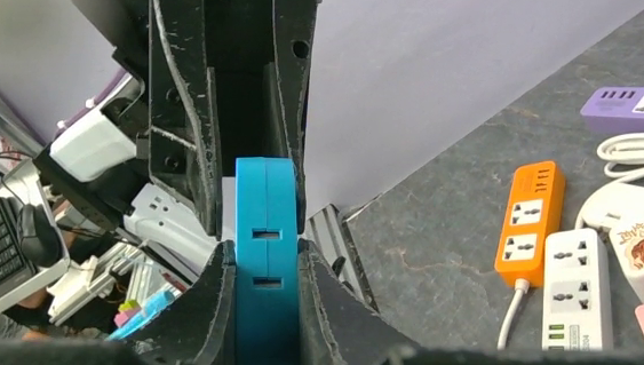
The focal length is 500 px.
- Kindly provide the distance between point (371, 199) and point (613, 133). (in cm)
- 40.6 centimetres
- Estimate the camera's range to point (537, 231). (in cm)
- 55.8 centimetres
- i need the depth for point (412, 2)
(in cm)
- 77.0 centimetres
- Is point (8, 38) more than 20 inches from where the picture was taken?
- yes
